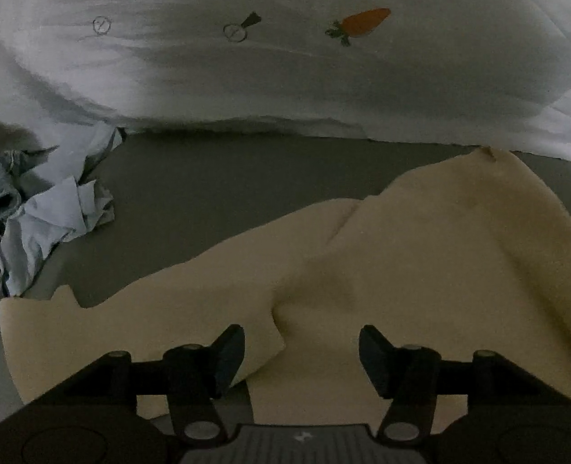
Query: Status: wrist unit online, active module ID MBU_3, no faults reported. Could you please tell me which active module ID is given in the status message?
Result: The active module ID given is MBU_3.
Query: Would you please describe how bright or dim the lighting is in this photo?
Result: The lighting is rather dim, leaving the scene dark and muted.
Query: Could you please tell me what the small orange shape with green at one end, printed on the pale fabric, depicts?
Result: It appears to depict a carrot.
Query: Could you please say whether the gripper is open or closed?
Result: The gripper appears to be open, with a clear gap between its black fingers.
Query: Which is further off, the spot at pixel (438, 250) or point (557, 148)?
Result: point (557, 148)
